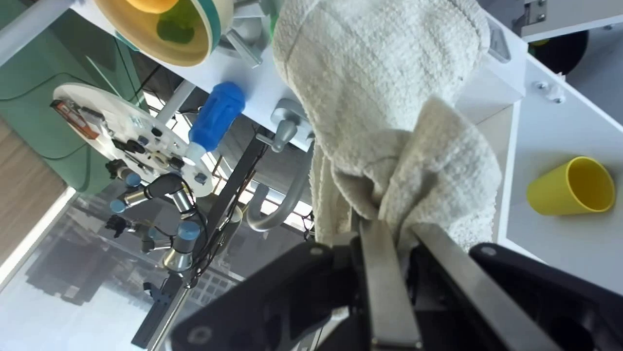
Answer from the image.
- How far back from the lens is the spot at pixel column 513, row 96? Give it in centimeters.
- 36.3 centimetres
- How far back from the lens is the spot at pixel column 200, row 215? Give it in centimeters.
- 202.5 centimetres
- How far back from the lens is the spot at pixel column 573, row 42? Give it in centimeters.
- 61.4 centimetres
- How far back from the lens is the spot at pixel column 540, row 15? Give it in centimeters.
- 43.1 centimetres
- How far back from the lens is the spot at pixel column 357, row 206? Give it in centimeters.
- 13.9 centimetres
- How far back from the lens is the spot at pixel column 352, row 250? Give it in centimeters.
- 12.3 centimetres
